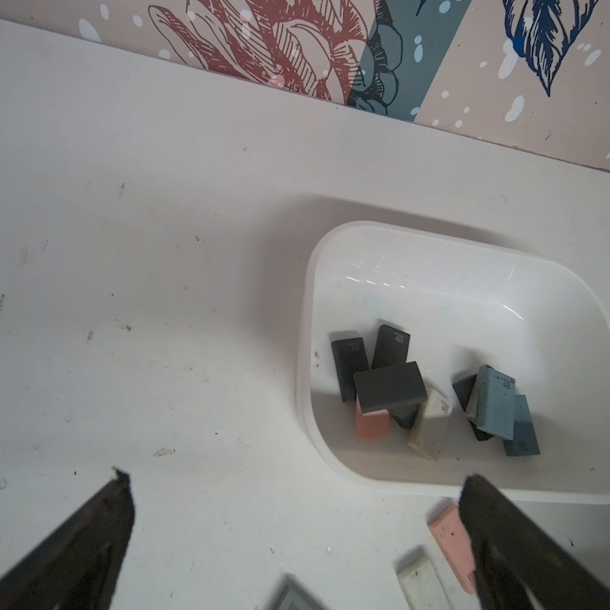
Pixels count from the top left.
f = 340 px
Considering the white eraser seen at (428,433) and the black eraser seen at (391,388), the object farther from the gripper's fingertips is the white eraser.
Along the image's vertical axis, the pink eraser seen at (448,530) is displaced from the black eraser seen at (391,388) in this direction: down.
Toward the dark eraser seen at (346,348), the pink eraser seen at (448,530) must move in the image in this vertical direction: up.
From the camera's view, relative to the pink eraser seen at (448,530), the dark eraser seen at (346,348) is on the left.
